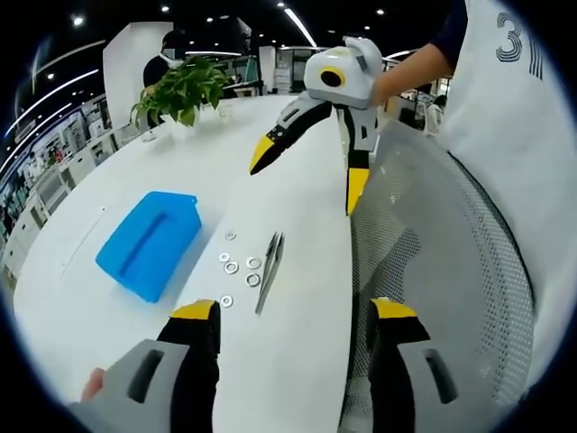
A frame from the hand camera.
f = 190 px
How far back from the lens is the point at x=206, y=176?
0.41 m.
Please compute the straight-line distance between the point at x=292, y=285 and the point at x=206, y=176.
0.33 m.
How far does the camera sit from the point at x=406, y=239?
0.22 m.
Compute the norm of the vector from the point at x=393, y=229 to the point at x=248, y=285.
0.22 m.
